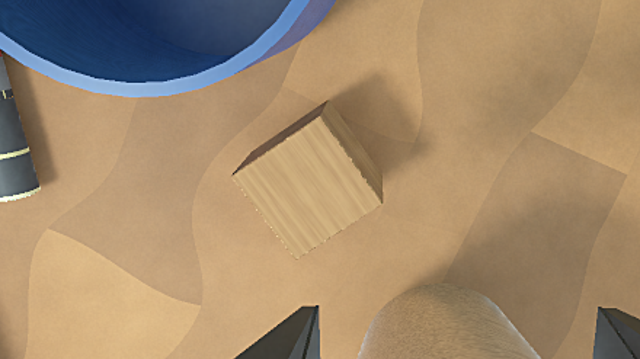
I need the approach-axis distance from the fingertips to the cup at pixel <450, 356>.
About 0.9 in, forward only.
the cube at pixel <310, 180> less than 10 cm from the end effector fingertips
yes
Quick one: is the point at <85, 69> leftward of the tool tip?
yes
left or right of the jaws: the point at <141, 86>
Left, as far as I can tell.
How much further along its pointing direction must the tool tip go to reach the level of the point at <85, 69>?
Close to 0.5 in.
